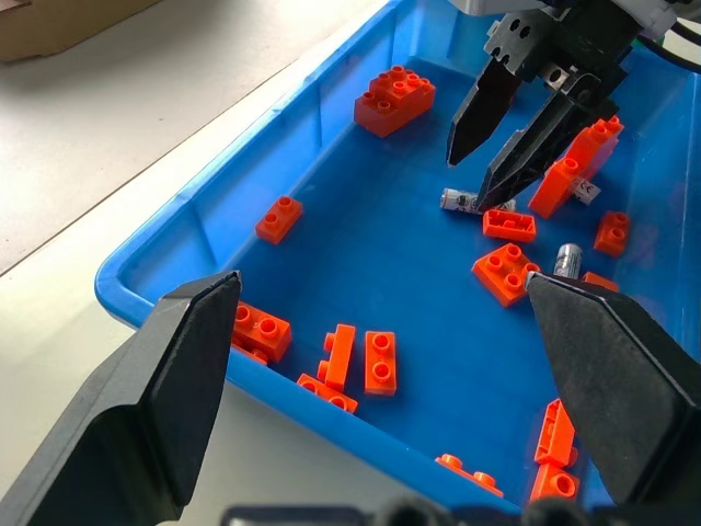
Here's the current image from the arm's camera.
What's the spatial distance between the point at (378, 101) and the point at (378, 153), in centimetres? About 4.2 cm.
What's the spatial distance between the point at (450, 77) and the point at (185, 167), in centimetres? About 22.5 cm.
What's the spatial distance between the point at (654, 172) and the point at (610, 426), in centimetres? About 26.7 cm.
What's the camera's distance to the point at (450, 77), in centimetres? About 35.8 cm.
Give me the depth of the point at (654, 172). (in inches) About 10.8 in.
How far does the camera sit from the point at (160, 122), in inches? About 12.6 in.
